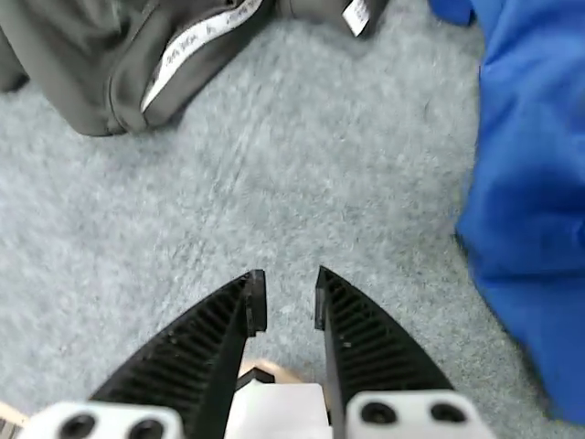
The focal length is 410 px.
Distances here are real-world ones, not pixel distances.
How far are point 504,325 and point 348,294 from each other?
16.6 cm

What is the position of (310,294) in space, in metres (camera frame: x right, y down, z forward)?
(0.016, 0.047, 0.243)

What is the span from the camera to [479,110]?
23.5cm

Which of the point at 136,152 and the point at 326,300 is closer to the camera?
the point at 326,300

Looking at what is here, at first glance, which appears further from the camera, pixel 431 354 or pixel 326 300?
pixel 431 354

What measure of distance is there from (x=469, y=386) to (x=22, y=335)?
26.9cm

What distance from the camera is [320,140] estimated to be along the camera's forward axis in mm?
240

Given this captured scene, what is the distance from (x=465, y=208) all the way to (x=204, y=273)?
155 mm

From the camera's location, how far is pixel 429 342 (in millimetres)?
241

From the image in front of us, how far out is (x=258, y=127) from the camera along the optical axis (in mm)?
241

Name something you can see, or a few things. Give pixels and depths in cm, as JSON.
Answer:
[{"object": "dark shirt", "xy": [138, 55], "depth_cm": 22.7}]

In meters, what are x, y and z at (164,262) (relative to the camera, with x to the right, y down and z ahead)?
(-0.070, 0.029, 0.247)

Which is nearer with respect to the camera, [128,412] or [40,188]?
[128,412]

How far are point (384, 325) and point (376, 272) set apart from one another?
0.142m

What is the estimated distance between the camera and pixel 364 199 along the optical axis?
240mm

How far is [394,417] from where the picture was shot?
74 mm

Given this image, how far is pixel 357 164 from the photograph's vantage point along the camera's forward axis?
239 millimetres

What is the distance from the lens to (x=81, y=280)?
25.2 cm
